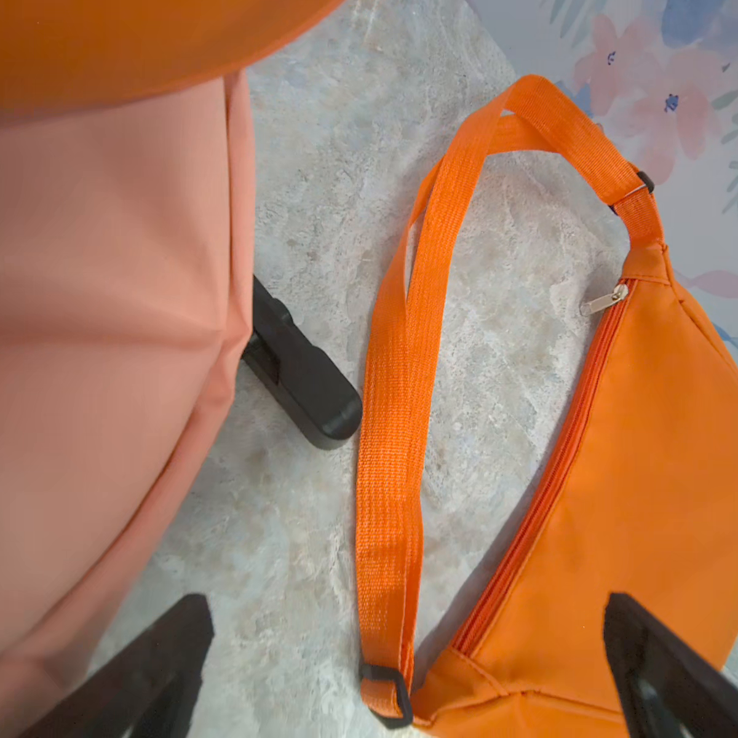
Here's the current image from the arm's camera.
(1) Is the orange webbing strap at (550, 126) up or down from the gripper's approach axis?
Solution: up
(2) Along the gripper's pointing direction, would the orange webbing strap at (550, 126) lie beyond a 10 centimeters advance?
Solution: yes
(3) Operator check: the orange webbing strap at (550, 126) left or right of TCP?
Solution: right
